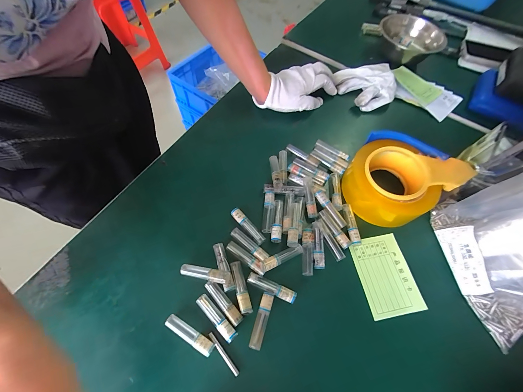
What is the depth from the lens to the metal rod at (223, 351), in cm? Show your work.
Edge pixels: (209, 332), (238, 375)
True size across the view: about 5.5 cm
Apparent size = sqrt((238 - 209)^2 + (375 - 332)^2) = 52 px
Focal length: about 240 px
Depth = focal length * true size / apparent size = 240 * 5.5 / 52 = 25.4 cm
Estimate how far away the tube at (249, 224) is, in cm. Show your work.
Edge pixels: (232, 209), (262, 242)
True size across the view: about 5.9 cm
Apparent size = sqrt((262 - 232)^2 + (242 - 209)^2) = 45 px
Depth = focal length * true size / apparent size = 240 * 5.9 / 45 = 31.5 cm
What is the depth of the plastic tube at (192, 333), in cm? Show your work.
Edge pixels: (167, 318), (212, 351)
True size across the view: about 6.0 cm
Apparent size = sqrt((212 - 167)^2 + (351 - 318)^2) = 56 px
Depth = focal length * true size / apparent size = 240 * 6.0 / 56 = 25.7 cm
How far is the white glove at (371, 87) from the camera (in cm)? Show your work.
Edge pixels: (335, 85), (396, 85)
True size across the view: about 11.2 cm
Apparent size = 396 - 335 = 61 px
Depth = focal length * true size / apparent size = 240 * 11.2 / 61 = 44.1 cm
